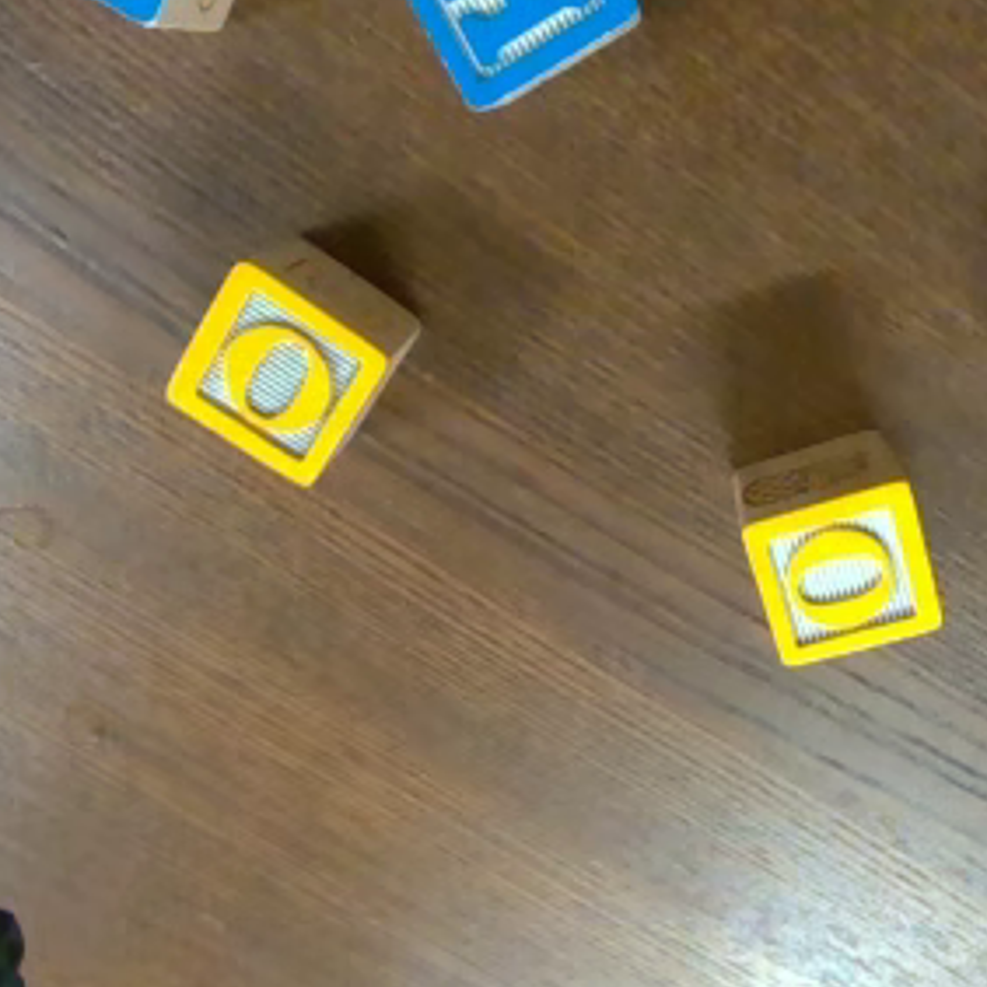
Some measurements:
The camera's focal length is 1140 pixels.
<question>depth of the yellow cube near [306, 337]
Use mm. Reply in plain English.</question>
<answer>From the lens, the yellow cube near [306, 337] is about 194 mm away.</answer>
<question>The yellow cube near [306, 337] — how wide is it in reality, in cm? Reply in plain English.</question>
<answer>To grasp the yellow cube near [306, 337], the gripper must open about 3.1 cm.</answer>
